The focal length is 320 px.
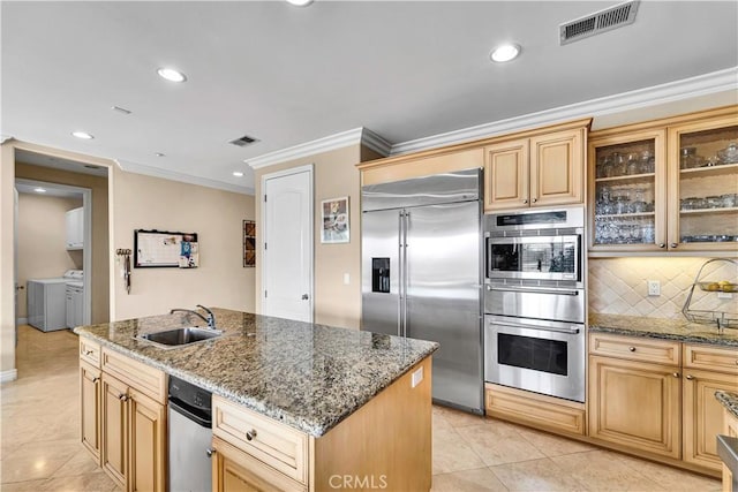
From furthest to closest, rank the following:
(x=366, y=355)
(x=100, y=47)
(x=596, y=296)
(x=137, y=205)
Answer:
(x=137, y=205), (x=596, y=296), (x=100, y=47), (x=366, y=355)

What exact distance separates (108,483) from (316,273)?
2213 millimetres

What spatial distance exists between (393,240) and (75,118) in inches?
121

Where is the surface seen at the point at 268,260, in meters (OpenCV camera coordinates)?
(-1.27, 0.19, 3.99)

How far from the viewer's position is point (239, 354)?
4.86ft

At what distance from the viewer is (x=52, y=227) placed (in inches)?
247

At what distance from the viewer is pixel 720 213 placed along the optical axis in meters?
2.15

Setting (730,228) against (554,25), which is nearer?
(554,25)

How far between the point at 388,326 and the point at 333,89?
2.09 meters

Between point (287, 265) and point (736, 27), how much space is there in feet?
12.8

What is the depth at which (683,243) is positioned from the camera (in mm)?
2137

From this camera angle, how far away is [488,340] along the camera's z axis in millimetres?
2547

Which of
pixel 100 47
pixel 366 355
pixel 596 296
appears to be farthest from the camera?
pixel 596 296

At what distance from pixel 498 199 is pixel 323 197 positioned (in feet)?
5.98

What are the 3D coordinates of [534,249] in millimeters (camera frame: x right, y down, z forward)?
(1242, 26, 2379)

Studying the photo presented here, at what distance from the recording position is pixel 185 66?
205cm

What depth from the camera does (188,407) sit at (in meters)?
1.30

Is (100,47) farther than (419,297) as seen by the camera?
No

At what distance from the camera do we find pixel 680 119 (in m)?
2.14

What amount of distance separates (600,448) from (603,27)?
8.69 feet

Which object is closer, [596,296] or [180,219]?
[596,296]

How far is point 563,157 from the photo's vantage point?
7.53 ft

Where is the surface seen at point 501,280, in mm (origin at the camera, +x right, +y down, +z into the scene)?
(1041, 273, 2498)
